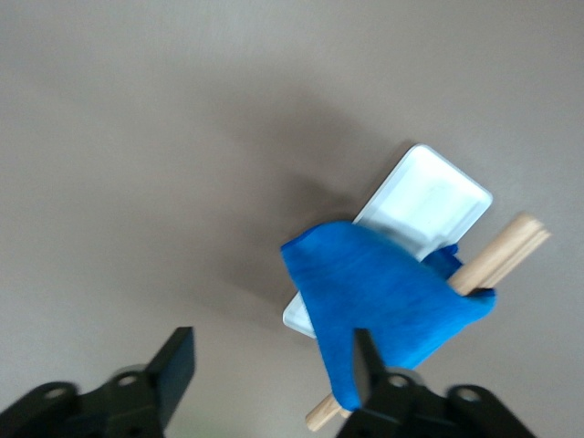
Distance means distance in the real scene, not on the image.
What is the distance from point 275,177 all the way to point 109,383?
0.25 meters

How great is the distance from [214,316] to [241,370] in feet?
0.29

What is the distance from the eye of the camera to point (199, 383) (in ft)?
1.46

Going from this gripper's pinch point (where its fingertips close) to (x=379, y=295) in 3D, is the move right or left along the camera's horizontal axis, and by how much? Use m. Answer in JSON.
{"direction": "right", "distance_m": 0.079}

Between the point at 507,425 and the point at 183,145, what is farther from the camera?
the point at 183,145

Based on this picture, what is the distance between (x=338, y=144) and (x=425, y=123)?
0.08 metres

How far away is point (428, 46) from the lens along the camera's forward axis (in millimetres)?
306

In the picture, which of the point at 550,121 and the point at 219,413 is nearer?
the point at 550,121

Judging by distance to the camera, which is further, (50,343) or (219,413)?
(219,413)

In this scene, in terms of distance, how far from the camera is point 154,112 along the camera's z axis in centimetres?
31.2

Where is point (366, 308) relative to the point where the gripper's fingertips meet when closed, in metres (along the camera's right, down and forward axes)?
(0.069, 0.008, 0.126)

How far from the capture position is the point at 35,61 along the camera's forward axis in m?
0.29

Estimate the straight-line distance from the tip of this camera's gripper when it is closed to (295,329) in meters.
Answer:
0.26

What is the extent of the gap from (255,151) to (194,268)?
0.468ft

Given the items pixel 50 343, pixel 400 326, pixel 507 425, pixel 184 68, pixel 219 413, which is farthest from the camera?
pixel 219 413

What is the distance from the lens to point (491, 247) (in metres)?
0.24

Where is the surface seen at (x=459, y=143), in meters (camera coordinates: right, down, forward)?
(0.160, -0.077, 0.342)

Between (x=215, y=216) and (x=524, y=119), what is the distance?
1.034ft

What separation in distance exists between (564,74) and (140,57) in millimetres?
378

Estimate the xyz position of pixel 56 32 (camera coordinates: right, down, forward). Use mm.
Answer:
(-192, -153, 282)

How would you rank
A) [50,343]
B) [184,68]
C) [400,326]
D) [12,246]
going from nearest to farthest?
[400,326], [184,68], [12,246], [50,343]

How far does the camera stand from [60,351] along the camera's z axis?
0.41 m

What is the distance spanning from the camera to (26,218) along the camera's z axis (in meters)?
0.34

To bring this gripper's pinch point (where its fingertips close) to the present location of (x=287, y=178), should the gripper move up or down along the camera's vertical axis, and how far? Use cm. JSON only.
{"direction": "up", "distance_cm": 10.6}

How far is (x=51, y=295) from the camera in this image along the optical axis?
0.38m

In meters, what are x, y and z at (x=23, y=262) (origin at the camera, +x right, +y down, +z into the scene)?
(-0.280, 0.041, 0.361)

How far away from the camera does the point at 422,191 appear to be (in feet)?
1.17
